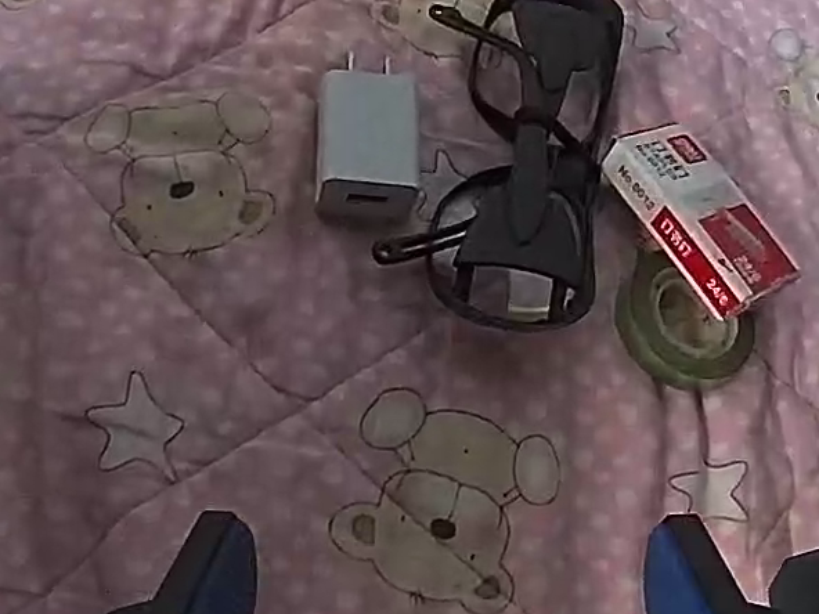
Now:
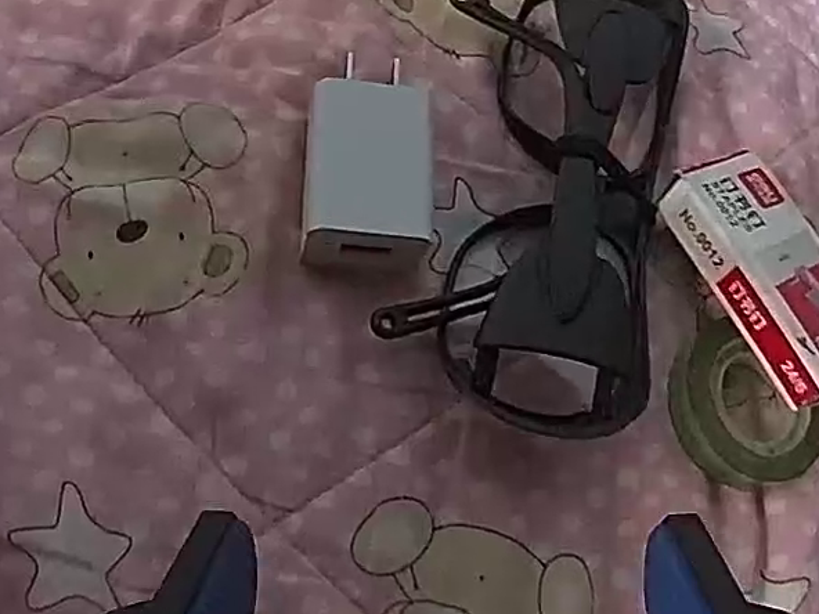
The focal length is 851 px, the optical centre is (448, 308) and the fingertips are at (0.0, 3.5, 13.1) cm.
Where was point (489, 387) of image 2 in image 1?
[467, 299]
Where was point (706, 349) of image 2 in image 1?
[645, 275]
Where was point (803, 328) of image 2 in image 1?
[722, 252]
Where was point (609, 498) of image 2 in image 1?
[568, 390]
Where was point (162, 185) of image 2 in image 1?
[204, 156]
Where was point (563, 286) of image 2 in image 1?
[522, 219]
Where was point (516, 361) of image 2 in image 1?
[489, 280]
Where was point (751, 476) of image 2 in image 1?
[689, 375]
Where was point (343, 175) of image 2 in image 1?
[347, 145]
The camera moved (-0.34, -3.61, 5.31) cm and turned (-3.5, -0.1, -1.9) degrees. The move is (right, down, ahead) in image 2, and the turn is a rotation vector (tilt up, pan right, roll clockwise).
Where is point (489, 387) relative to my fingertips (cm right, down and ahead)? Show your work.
Same point in image 1: (467, 299)
Lens distortion: small
With the camera's turn undone = (467, 299) rotated by (3.5, 0.1, 1.9) degrees = (470, 248)
Parallax in y = 248 - 387 = -139 px
Pixels from centre = 248 - 308 = -60 px
Depth = (focal length × move down - pixels from centre × move ahead) / parallax = (851 × (-3.61) - (-60) × 5.31) / (-139) = (-3072.11 - (-318.6)) / (-139) = -2753.51 / (-139) = 19.8 cm
Right of the camera = (x - centre x) × depth / focal length = (489 - 448) × 19.8 / 851 = 1.0 cm
Down from the camera = (y - centre y) × depth / focal length = (387 - 308) × 19.8 / 851 = 1.8 cm
Offset = (right, down, depth) - fingertips = (1.0, 1.8, 19.8) - (0.0, 3.5, 13.1) = (1.0, -1.7, 6.7) cm
Is that point where the fingertips would close? no
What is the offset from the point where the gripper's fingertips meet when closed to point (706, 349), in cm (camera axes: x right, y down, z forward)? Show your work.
Same point in image 1: (645, 275)
Lens distortion: small
With the camera's turn undone = (645, 275) rotated by (3.5, 0.1, 1.9) degrees = (649, 229)
Parallax in y = 229 - 349 = -120 px
Pixels from centre = 229 - 308 = -79 px
Depth = (focal length × move down - pixels from centre × move ahead) / parallax = (851 × (-3.61) - (-79) × 5.31) / (-120) = (-3072.11 - (-419.49)) / (-120) = -2652.62 / (-120) = 22.1 cm
Right of the camera ≈ 6.9 cm
Down from the camera ≈ 1.1 cm
Offset = (right, down, depth) - fingertips = (6.9, 1.1, 22.1) - (0.0, 3.5, 13.1) = (6.9, -2.4, 9.0) cm
Is that point where the fingertips would close? no
